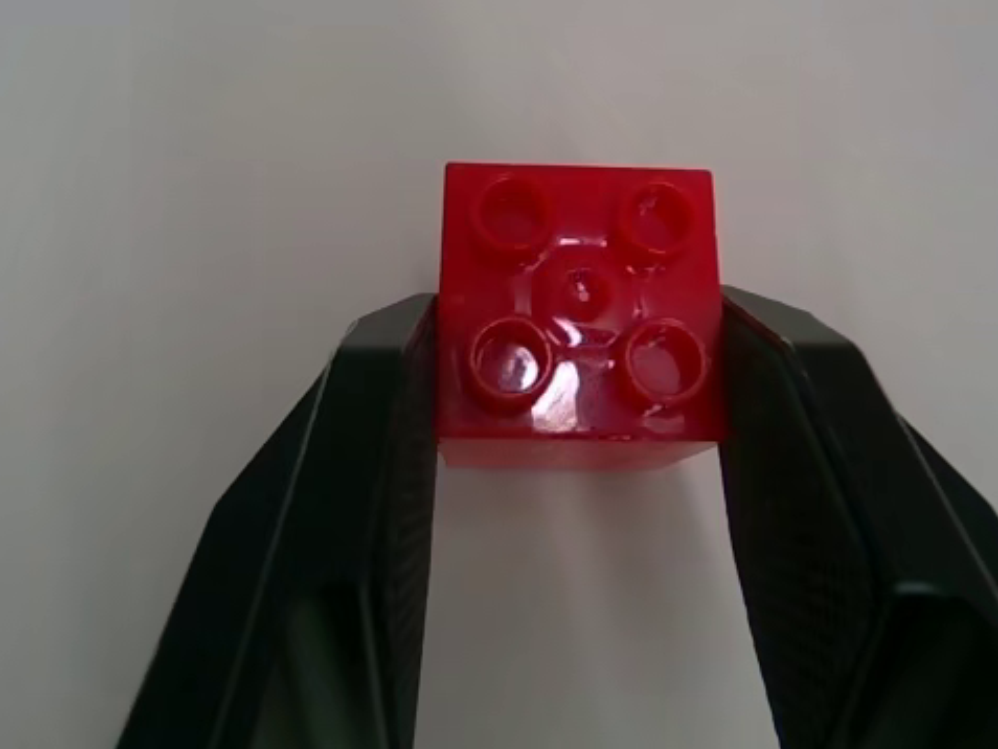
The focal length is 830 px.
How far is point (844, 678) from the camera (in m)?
0.061
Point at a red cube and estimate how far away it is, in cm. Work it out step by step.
Location: (578, 314)
Edges: (438, 314), (720, 314)
Size in pixels = 720 - 438 = 282 px
Actual size ~ 3.1 cm
Depth = focal length * actual size / size in pixels = 830 * 3.1 / 282 = 9.1 cm
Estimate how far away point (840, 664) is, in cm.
6.1
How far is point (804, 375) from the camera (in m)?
0.070
